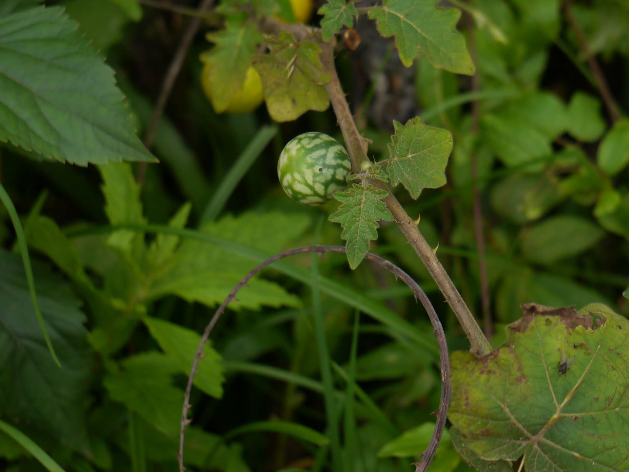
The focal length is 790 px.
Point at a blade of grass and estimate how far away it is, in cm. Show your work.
Position in the image: (297, 274)
Endpoints: (66, 231), (436, 342)
Apparent span = sqrt((436 - 66)^2 + (342 - 231)^2) = 386 px
Real span ≈ 15.2 cm
Distance = focal length * real span / apparent span = 790 * 15.2 / 386 = 31.1 cm
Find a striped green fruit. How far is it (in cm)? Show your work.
Position in the image: (313, 168)
Endpoints: (286, 192), (340, 145)
Apparent span = sqrt((340 - 286)^2 + (192 - 145)^2) = 72 px
Real span ≈ 2.2 cm
Distance = focal length * real span / apparent span = 790 * 2.2 / 72 = 24.1 cm
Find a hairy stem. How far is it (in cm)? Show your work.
Position in the image: (399, 211)
Endpoints: (321, 48), (482, 355)
Apparent span = sqrt((482 - 321)^2 + (355 - 48)^2) = 347 px
Real span ≈ 10.4 cm
Distance = focal length * real span / apparent span = 790 * 10.4 / 347 = 23.7 cm
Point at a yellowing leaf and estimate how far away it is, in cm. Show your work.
Position in the image: (230, 60)
Endpoints: (216, 111), (241, 23)
Apparent span = sqrt((241 - 216)^2 + (111 - 23)^2) = 91 px
Real span ≈ 3.5 cm
Distance = focal length * real span / apparent span = 790 * 3.5 / 91 = 30.4 cm
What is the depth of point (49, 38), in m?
0.27
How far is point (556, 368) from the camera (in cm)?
24.0
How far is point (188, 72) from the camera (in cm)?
47.9
